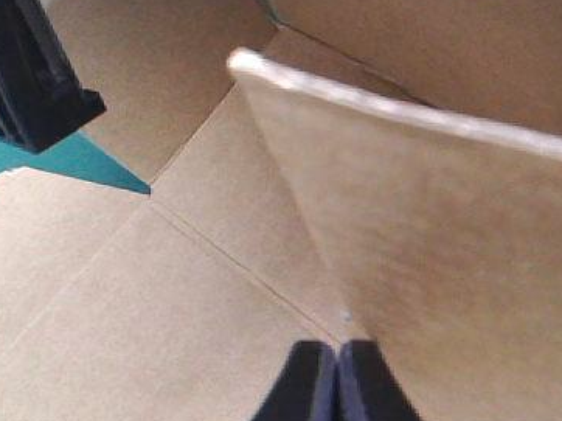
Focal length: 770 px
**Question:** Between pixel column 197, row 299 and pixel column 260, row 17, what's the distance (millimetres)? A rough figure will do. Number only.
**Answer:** 138

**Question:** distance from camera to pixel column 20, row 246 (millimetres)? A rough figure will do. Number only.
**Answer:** 371

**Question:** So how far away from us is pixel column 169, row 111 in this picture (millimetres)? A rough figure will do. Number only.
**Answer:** 353

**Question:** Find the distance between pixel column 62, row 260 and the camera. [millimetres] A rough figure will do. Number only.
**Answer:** 354

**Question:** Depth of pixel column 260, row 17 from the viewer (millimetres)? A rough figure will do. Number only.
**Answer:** 362

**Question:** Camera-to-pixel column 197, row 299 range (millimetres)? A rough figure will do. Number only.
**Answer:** 313

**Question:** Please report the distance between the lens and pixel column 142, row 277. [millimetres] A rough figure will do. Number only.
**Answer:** 330

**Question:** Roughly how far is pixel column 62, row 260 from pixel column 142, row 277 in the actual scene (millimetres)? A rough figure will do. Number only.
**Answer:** 47

